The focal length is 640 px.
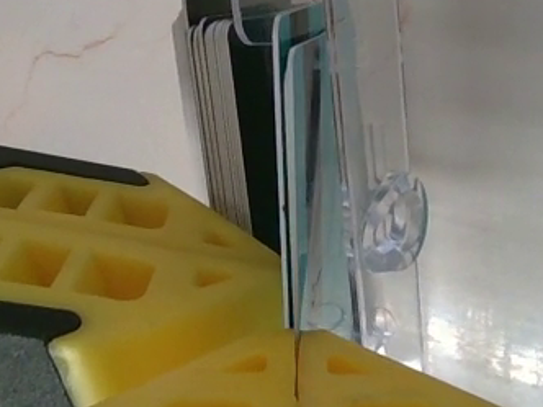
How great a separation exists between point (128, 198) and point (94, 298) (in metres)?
0.030

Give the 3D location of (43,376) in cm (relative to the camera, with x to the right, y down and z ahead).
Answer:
(-3.0, 2.2, 8.7)

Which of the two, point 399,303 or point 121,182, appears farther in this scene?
point 399,303

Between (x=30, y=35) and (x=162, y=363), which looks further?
(x=30, y=35)

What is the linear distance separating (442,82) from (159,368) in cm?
13.5

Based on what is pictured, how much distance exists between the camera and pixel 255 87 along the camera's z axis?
0.112m

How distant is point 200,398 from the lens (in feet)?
0.243

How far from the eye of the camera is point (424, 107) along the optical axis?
0.652ft

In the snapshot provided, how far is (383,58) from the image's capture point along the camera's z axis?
19.7 cm

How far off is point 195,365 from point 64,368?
18mm

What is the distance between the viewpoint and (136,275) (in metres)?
0.103

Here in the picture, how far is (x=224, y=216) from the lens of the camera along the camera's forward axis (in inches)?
4.84

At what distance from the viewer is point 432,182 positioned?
0.676 feet

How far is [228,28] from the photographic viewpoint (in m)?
0.110

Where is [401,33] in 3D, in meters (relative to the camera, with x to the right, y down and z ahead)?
(0.041, -0.053, 0.195)

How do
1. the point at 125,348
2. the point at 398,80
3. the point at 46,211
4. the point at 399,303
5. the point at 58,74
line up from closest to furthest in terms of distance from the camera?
1. the point at 125,348
2. the point at 46,211
3. the point at 398,80
4. the point at 399,303
5. the point at 58,74

